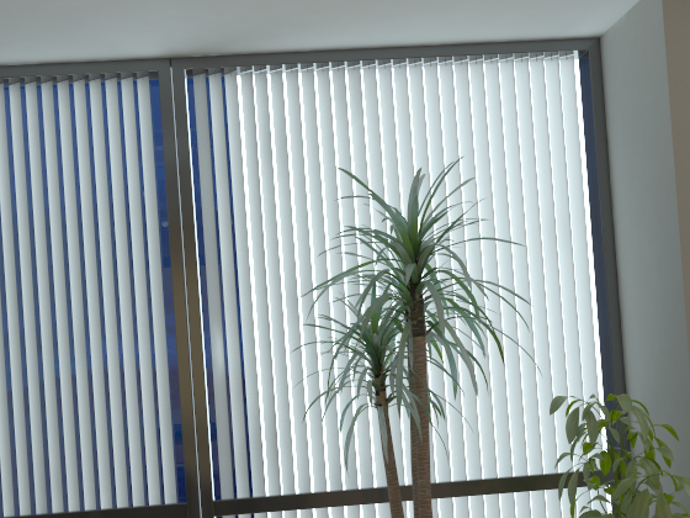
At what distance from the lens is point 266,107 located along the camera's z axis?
571 centimetres

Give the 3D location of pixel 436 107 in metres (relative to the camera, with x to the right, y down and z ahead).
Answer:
(0.48, -0.79, 5.79)

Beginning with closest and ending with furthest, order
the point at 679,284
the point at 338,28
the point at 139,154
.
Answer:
the point at 679,284
the point at 338,28
the point at 139,154

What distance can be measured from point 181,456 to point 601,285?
2.38m

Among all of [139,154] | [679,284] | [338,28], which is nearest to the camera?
[679,284]

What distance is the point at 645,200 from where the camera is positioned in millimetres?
5264

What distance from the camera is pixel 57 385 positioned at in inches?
218

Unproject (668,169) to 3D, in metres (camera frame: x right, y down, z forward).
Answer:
(1.46, -0.40, 4.96)

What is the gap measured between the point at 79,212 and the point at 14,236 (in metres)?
0.35

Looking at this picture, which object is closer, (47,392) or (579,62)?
(47,392)

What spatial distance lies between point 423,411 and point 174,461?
153 cm

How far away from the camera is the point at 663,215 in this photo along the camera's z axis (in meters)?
5.04

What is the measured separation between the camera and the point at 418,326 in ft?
15.6

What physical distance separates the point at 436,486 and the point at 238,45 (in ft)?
8.02

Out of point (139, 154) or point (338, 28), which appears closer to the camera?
point (338, 28)

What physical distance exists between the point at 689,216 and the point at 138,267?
2.70m

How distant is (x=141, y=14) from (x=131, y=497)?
7.89 ft

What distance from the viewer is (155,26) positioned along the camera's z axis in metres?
5.08

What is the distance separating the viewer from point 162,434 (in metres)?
5.54

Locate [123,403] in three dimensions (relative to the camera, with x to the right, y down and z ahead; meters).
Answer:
(-1.14, 0.75, 5.57)

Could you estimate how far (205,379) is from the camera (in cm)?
549

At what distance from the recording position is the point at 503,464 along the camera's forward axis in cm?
567

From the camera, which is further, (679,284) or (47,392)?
(47,392)
